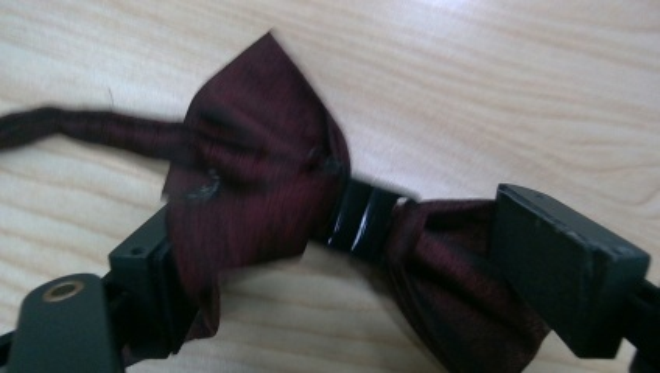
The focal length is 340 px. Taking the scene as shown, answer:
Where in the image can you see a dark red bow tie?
[266, 193]

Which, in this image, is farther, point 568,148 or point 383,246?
point 568,148

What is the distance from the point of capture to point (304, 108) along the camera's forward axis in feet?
0.322

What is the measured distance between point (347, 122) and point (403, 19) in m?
0.047

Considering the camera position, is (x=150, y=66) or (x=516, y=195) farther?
(x=150, y=66)

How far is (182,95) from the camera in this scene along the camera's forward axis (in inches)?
4.56

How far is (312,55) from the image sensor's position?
12.1 centimetres

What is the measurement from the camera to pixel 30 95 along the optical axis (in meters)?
0.113

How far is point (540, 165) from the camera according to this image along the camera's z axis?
11.7 centimetres

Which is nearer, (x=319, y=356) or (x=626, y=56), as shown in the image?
(x=319, y=356)

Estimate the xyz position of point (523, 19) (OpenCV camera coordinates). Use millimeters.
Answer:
(75, -64, 129)

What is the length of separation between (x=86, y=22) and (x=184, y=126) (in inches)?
2.59

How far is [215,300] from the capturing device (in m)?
0.080

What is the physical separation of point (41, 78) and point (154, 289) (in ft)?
0.325

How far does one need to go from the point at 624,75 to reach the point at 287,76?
12.6cm

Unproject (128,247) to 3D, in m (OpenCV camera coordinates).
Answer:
(-0.039, 0.012, 0.066)

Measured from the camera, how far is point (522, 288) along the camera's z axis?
80 mm

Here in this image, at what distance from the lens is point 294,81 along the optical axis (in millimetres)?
100
